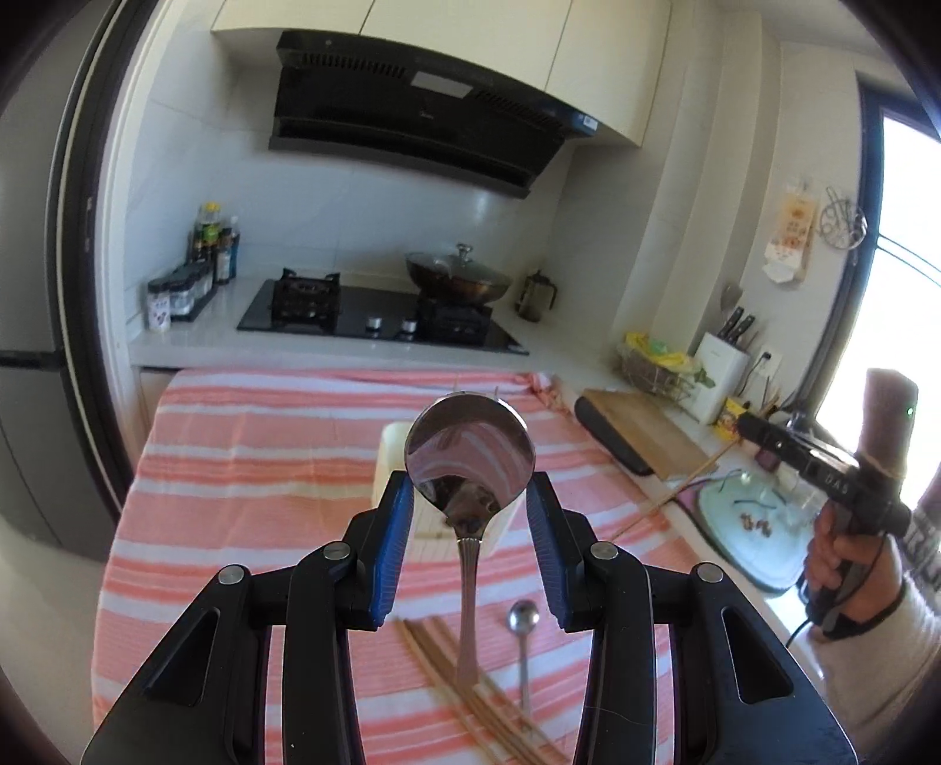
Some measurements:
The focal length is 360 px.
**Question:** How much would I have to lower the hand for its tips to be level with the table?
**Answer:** 29.2cm

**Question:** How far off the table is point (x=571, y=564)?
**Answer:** 32.0cm

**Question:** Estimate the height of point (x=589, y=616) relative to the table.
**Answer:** 31.8cm

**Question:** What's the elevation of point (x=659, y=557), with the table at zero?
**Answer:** 0.0cm

